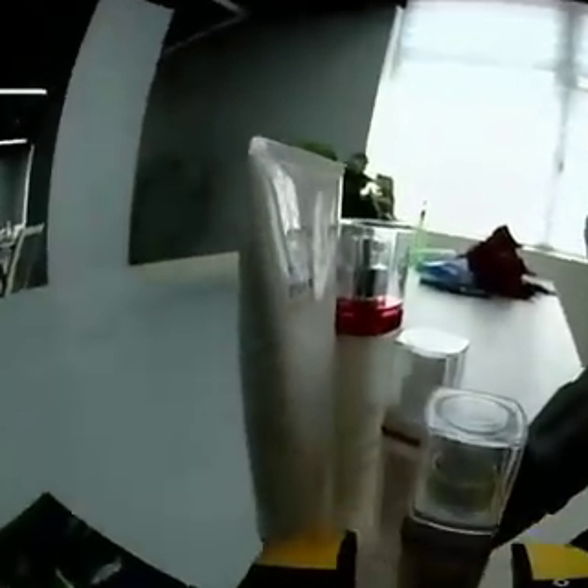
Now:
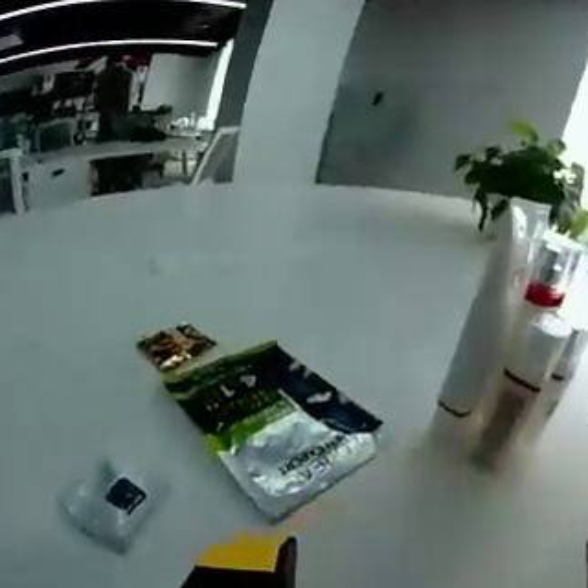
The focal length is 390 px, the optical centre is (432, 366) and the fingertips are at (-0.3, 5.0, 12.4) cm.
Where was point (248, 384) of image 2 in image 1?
[21, 573]
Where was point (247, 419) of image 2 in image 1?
out of view
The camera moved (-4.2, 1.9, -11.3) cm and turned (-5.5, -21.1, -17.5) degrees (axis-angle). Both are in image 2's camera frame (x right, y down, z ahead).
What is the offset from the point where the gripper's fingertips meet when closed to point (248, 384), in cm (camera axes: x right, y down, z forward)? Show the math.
Match in image 1: (21, 573)
Lens distortion: too large to triangulate
Estimated depth ≈ 28.8 cm
Right of the camera ≈ -14.8 cm
Down from the camera ≈ 1.4 cm
From the fingertips = (right, down, depth) - fingertips = (-14.8, 1.4, 28.8) - (-0.3, 5.0, 12.4) = (-14.5, -3.6, 16.4) cm
Between the fingers? no
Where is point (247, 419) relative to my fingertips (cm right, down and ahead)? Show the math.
Match in image 1: out of view, so can't triangulate
Estimated depth ≈ 25.8 cm
Right of the camera ≈ -13.4 cm
Down from the camera ≈ 3.9 cm
From the fingertips = (right, down, depth) - fingertips = (-13.4, 3.9, 25.8) - (-0.3, 5.0, 12.4) = (-13.1, -1.1, 13.4) cm
Between the fingers? no
